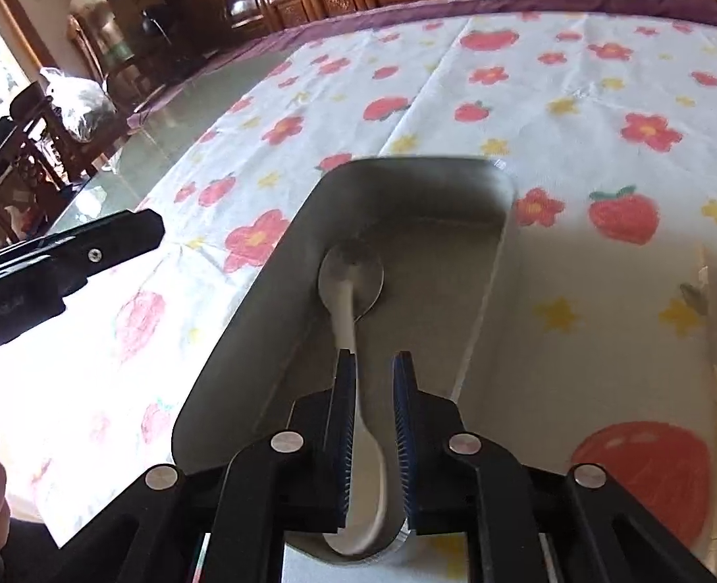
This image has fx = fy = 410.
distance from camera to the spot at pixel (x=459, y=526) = 6.7 cm
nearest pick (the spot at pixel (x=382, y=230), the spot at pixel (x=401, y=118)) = the spot at pixel (x=382, y=230)
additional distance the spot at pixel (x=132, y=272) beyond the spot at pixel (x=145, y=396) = 11.4 cm
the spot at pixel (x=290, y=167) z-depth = 38.4 cm
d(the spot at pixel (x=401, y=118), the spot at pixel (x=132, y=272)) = 31.9 cm
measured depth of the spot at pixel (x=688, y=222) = 19.1 cm
